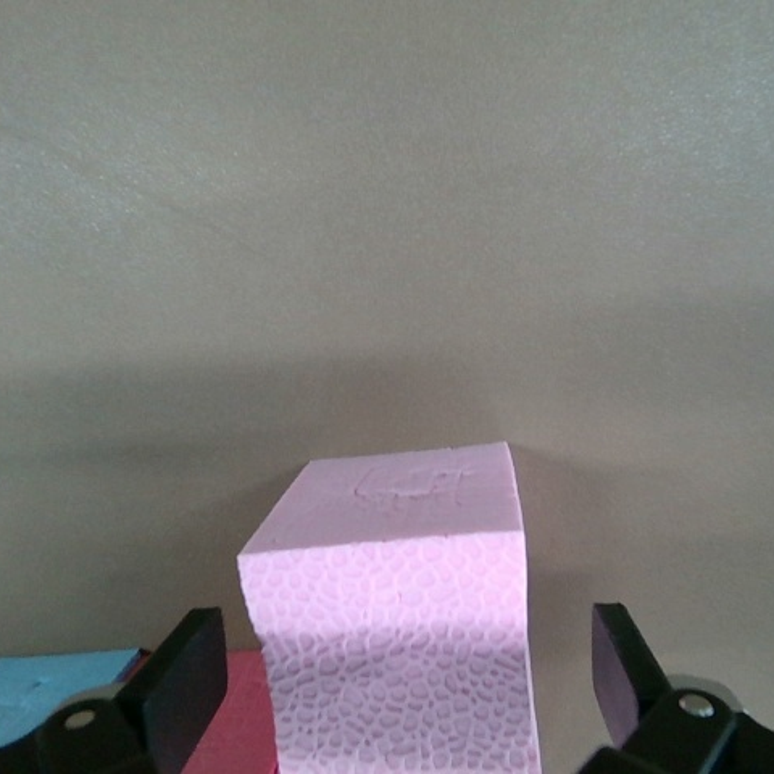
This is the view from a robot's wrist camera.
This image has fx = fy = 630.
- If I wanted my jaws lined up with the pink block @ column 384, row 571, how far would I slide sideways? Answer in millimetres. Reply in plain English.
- Something like 3 mm to the left.
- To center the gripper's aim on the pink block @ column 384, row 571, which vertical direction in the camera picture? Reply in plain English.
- Shift up.
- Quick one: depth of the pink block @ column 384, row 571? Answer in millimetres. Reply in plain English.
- It's 125 mm away.
